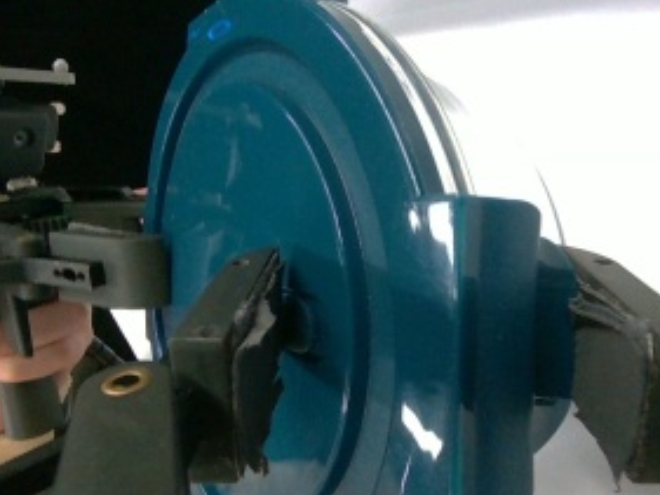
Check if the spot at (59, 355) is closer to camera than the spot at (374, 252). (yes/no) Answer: No
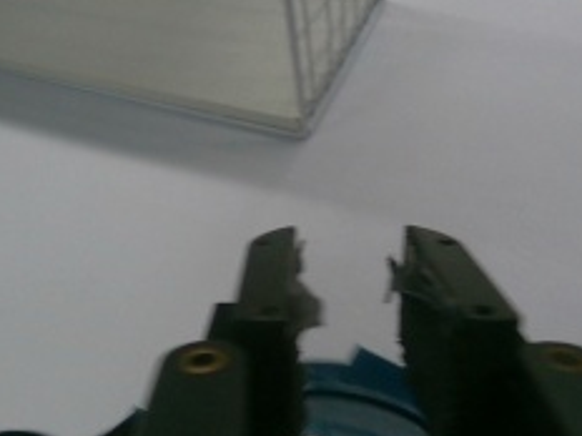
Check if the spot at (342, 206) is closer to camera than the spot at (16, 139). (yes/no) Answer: Yes
